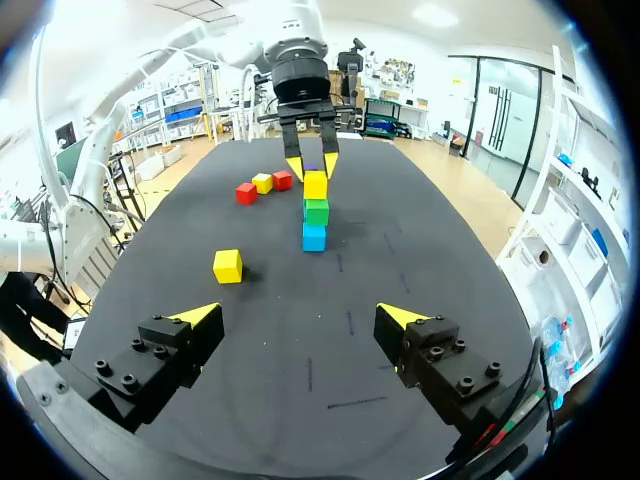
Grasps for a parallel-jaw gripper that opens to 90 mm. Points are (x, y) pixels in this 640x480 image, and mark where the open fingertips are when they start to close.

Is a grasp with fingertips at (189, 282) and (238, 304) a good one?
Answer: No

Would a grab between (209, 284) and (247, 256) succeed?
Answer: Yes

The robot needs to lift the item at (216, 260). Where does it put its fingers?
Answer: [[212, 272], [250, 270]]

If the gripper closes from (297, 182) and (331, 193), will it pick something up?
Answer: Yes

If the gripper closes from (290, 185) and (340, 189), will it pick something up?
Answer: Yes

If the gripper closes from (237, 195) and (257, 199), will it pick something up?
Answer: Yes

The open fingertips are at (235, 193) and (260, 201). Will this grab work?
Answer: Yes

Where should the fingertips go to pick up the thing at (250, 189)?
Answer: [[239, 204], [258, 191]]

